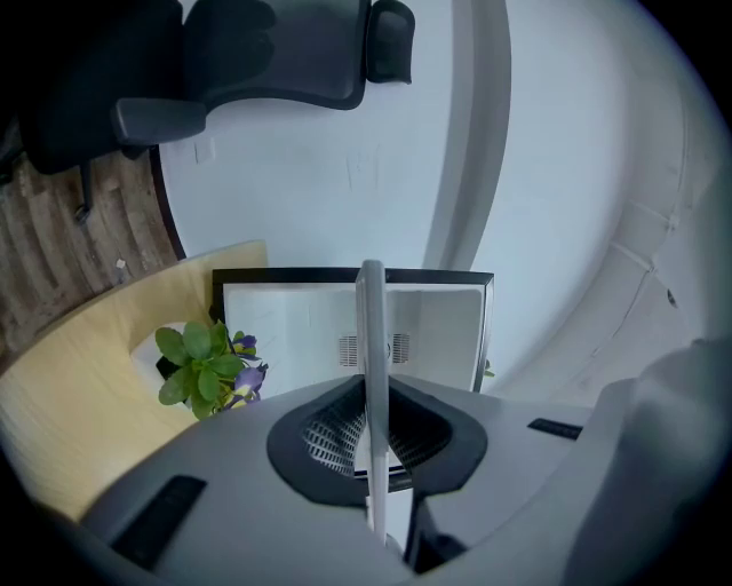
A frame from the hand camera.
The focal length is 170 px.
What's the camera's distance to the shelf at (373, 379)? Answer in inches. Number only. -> 3.3
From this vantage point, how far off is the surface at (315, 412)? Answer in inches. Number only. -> 2.5
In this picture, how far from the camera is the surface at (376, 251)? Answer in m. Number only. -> 0.727
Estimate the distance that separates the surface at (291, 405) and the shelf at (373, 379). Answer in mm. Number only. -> 43
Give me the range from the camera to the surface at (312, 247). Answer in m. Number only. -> 0.683
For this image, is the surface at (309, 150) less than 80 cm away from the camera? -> Yes
